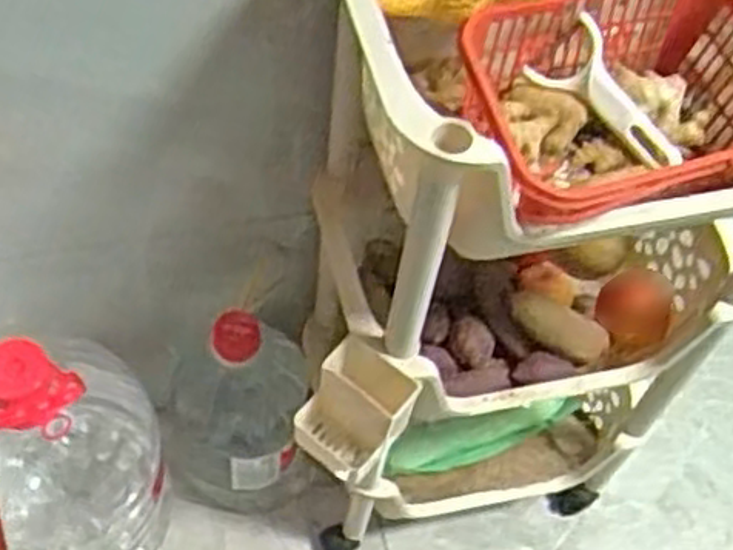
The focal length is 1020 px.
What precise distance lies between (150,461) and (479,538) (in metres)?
0.426

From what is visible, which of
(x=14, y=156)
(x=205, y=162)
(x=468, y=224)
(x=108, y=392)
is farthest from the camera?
(x=108, y=392)

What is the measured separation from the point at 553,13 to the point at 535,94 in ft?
0.204

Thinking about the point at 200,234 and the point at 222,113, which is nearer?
the point at 222,113

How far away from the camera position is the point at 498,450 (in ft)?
4.055

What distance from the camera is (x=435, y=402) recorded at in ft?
2.990

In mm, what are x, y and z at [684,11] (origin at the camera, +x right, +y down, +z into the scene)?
(249, -207, 825)

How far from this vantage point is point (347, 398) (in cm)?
85.4

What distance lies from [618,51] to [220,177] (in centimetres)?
40.8

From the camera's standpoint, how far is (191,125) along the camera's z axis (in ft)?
3.123

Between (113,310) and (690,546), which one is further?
(690,546)

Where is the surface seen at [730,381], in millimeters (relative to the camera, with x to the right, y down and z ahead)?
(496, 145, 1447)

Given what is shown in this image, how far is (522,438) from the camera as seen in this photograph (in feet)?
4.075

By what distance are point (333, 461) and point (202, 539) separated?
0.475 m

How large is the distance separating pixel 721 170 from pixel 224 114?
454 millimetres

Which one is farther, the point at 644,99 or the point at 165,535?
the point at 165,535

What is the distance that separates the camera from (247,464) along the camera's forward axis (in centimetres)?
117.7

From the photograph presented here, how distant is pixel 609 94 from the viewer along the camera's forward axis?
79.6 centimetres

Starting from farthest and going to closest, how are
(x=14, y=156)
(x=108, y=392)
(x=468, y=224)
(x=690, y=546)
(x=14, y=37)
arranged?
(x=690, y=546) → (x=108, y=392) → (x=14, y=156) → (x=14, y=37) → (x=468, y=224)

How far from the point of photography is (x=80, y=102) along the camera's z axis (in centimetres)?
87.9

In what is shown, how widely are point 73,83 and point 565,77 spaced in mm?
409

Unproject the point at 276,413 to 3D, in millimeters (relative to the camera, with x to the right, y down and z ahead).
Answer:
(-108, 165, 1217)

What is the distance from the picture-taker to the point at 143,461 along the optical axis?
3.977ft
